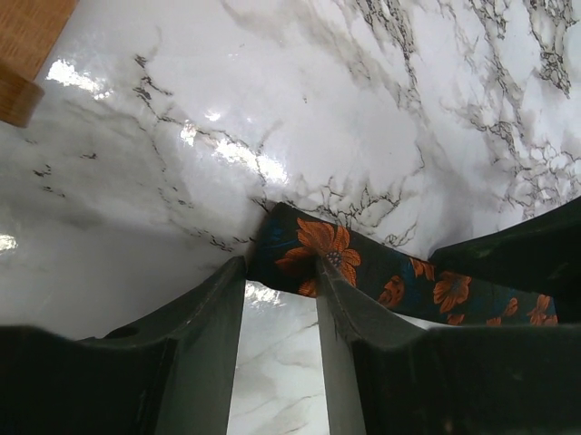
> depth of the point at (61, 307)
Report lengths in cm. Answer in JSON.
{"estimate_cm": 11.9}
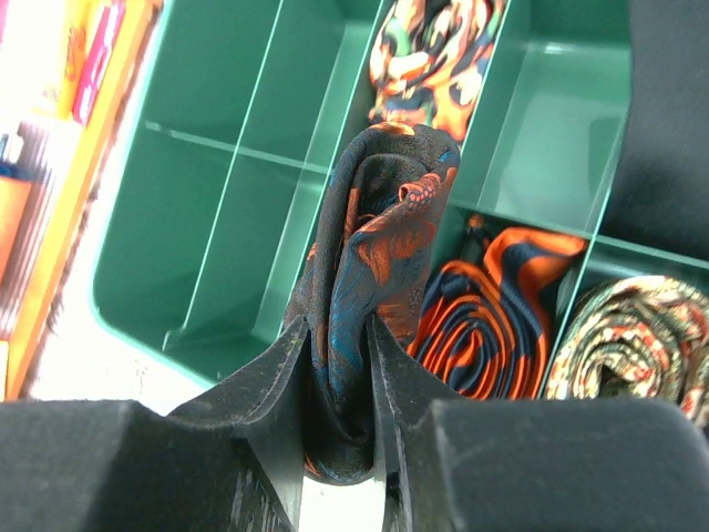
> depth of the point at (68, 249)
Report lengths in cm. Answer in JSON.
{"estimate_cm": 36.9}
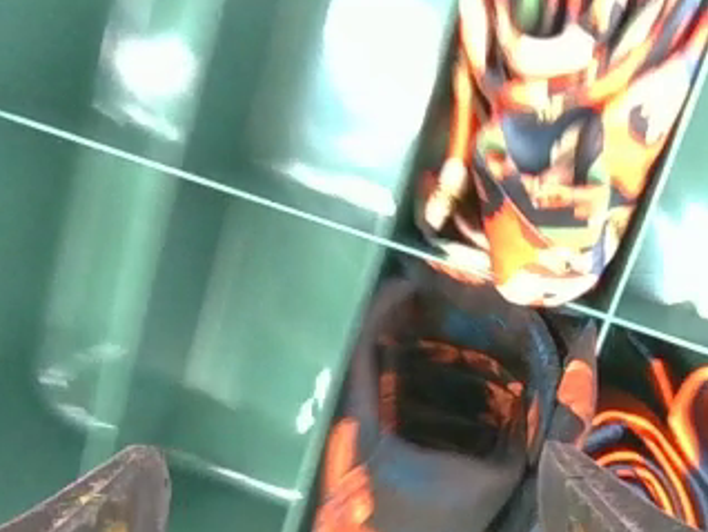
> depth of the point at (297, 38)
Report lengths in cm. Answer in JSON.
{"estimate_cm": 28.6}
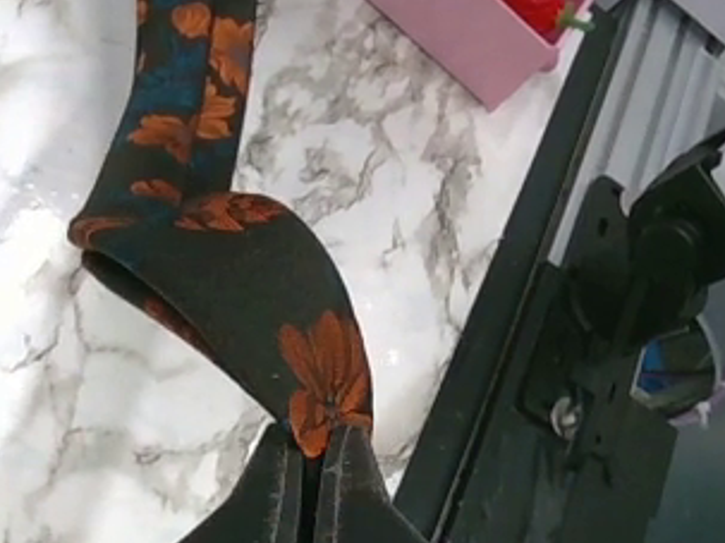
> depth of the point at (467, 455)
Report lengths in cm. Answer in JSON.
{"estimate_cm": 52.4}
